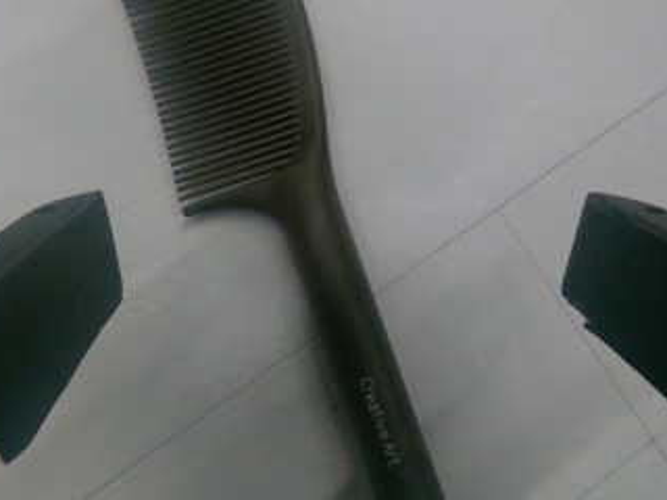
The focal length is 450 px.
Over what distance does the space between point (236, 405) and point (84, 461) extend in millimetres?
49

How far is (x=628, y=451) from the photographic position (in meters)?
0.153

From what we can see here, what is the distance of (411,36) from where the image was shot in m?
0.146

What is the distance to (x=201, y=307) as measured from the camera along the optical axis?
0.451ft

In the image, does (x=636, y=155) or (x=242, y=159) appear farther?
(x=636, y=155)

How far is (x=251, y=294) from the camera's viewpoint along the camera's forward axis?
0.457 feet

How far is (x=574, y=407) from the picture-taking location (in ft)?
0.496

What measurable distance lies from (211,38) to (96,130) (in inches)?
1.77

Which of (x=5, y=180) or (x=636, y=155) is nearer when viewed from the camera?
(x=5, y=180)

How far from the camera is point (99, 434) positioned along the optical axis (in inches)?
5.25

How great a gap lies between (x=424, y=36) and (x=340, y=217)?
6.7 centimetres

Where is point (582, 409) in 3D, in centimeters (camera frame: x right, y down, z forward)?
(8.2, 5.2, 15.2)

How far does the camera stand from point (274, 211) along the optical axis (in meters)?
0.132

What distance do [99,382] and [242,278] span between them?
5.4cm

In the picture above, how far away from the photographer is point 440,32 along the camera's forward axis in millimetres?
147

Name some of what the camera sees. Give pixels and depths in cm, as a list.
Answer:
- dark comb [330,238]: 12.8 cm

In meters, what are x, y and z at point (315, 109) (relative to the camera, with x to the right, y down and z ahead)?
(-0.006, -0.043, 0.137)
